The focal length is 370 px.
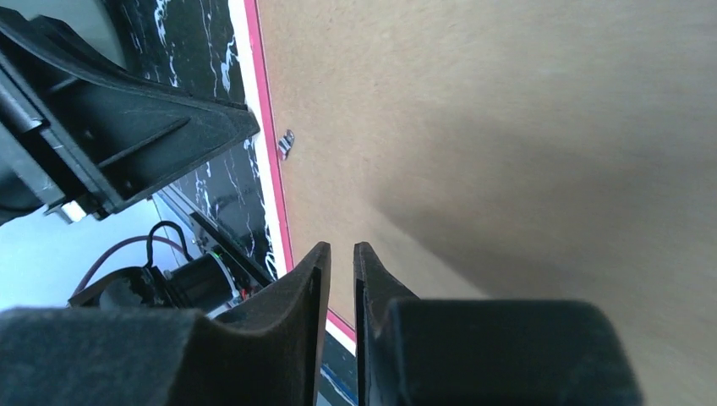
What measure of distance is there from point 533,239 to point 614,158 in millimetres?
36

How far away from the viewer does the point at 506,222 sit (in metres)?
0.123

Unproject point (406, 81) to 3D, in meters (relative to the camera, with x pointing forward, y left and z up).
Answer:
(0.130, -0.017, 0.044)

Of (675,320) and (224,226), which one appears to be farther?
(224,226)

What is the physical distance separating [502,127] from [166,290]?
0.374 meters

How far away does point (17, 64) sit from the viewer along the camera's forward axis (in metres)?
0.161

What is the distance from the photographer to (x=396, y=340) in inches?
1.34

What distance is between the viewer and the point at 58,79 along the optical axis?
17.1 cm

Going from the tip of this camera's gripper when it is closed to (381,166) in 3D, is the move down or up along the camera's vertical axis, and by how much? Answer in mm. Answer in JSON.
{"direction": "up", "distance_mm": 35}

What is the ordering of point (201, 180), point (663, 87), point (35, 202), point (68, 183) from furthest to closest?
point (201, 180) > point (35, 202) > point (68, 183) > point (663, 87)

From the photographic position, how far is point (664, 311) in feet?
0.326

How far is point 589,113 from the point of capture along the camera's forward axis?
0.093 meters

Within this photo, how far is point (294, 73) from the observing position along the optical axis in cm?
17.5

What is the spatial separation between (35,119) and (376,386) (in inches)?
7.72

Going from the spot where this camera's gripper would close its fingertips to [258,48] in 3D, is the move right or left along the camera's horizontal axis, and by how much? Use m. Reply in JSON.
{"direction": "left", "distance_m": 0.043}

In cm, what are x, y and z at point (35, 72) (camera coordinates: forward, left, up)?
(16.7, 14.9, 6.2)

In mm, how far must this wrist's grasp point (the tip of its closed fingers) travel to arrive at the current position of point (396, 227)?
32

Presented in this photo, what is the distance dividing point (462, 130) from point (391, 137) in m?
0.032

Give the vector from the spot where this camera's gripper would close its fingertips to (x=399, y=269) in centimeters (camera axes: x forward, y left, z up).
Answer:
(3.0, -2.8, -1.3)

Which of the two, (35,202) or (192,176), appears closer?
(35,202)

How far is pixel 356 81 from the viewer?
0.484 ft

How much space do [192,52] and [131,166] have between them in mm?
128

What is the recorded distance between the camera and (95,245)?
60.9 centimetres

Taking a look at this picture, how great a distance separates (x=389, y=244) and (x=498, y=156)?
7.5 centimetres

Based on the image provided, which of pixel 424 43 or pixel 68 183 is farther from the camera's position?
pixel 68 183

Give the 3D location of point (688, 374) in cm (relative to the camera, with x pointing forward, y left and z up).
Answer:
(10.2, -9.2, -4.7)

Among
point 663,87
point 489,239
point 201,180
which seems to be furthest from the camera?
point 201,180
